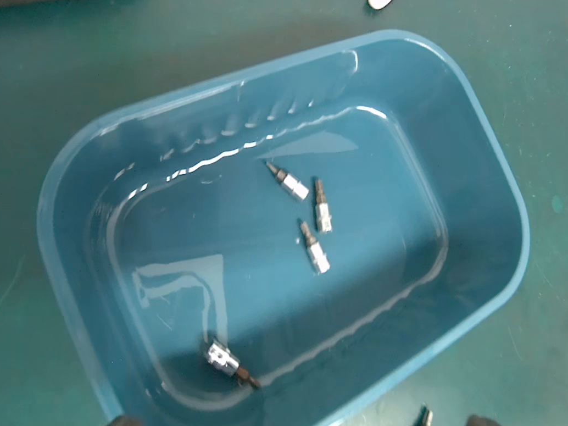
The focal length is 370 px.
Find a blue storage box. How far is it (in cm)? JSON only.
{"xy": [172, 247], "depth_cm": 22.1}
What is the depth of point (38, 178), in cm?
20.9
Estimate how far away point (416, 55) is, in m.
0.23
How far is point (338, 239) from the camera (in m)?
0.25
